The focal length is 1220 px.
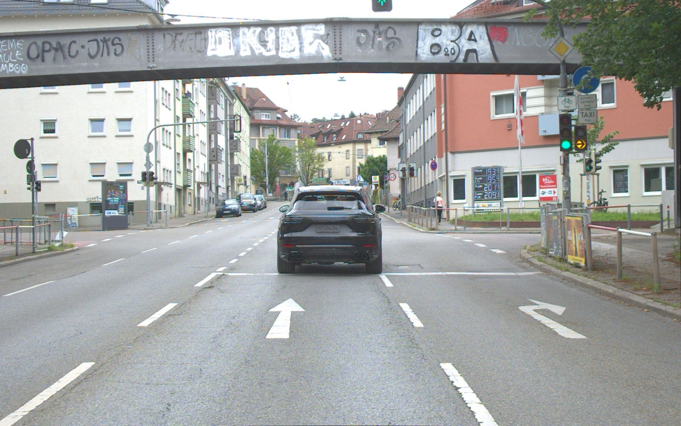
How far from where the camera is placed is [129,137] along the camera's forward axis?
73014 mm

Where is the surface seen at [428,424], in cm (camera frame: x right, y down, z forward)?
(61, 144, 819)

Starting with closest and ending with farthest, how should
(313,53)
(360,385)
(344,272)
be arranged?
(360,385) < (344,272) < (313,53)

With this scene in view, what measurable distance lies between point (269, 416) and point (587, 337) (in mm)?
5585

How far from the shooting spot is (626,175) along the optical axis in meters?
57.7

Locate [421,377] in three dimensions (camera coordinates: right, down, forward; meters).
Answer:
(0.70, 1.41, 10.22)

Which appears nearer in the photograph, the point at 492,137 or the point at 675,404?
the point at 675,404

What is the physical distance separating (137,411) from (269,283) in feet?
40.1

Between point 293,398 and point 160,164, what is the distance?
60479 millimetres

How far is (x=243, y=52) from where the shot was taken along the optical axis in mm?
32587

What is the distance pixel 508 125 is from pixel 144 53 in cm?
3316

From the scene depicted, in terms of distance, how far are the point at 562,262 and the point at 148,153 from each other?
52.2 meters

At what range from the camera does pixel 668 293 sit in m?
17.0

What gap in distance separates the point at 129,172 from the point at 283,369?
63639 mm

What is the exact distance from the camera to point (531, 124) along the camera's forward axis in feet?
181

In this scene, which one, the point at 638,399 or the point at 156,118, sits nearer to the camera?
the point at 638,399

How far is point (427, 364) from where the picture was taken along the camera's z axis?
10938 mm

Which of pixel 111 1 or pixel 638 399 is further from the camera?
pixel 111 1

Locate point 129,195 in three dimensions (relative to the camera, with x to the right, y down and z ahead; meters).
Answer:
(-11.28, -0.72, 65.69)

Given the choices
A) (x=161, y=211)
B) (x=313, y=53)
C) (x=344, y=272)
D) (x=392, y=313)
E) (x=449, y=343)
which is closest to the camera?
(x=449, y=343)

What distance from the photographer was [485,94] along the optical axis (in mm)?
63636

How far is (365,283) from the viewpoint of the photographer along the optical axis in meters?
20.7

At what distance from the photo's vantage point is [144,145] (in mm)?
72948
